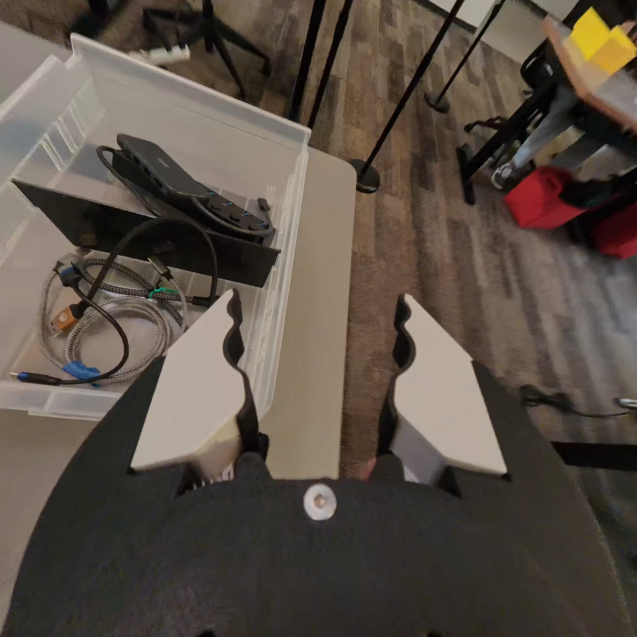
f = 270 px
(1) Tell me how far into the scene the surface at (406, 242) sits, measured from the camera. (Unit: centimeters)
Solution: 150.8 centimeters.
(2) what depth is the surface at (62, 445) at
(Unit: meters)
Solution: 0.206 meters.
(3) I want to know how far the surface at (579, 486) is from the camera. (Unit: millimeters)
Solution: 1254 millimeters.
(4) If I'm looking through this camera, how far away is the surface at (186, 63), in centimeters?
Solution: 146.6 centimeters.
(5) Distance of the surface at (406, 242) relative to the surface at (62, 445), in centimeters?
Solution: 156.8 centimeters.
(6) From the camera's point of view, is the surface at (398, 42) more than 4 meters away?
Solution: No.
